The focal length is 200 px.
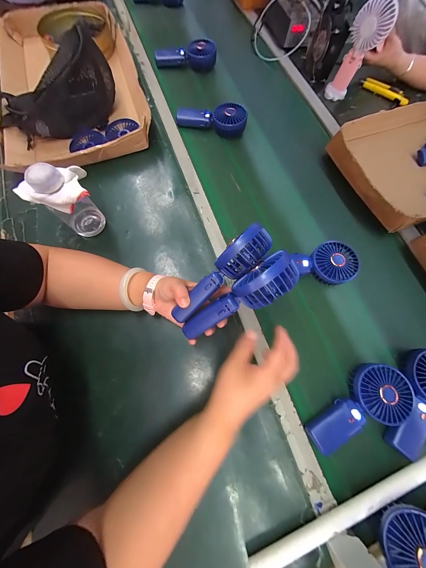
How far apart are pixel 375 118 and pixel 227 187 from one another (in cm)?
43.8

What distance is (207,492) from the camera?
32.7 cm

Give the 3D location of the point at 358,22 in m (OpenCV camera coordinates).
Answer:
(0.348, -0.630, 0.449)

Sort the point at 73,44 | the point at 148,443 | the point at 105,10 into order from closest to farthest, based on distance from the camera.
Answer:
the point at 148,443 < the point at 73,44 < the point at 105,10

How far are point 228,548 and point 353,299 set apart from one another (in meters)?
0.449

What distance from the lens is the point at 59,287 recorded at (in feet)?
1.085

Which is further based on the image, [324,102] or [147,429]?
[324,102]

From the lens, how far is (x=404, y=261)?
0.458m

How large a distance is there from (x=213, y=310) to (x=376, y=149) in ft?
2.352

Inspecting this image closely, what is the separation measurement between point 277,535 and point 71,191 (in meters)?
0.586

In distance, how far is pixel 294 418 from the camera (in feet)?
1.172

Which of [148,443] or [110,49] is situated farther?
[110,49]

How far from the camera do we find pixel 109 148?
437mm

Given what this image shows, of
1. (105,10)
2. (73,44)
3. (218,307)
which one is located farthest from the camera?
(105,10)

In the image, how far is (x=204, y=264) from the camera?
0.410 m

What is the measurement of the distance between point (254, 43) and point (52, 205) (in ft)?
2.734

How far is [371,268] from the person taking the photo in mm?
450

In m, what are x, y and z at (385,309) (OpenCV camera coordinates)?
(0.361, 0.049, 0.431)

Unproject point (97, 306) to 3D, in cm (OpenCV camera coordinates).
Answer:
(-20.0, 3.4, 35.2)

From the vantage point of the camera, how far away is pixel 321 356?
399 millimetres

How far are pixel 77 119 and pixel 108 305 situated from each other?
1.523ft

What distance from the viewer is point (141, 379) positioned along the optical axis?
1.207 feet

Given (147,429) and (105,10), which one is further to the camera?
(105,10)
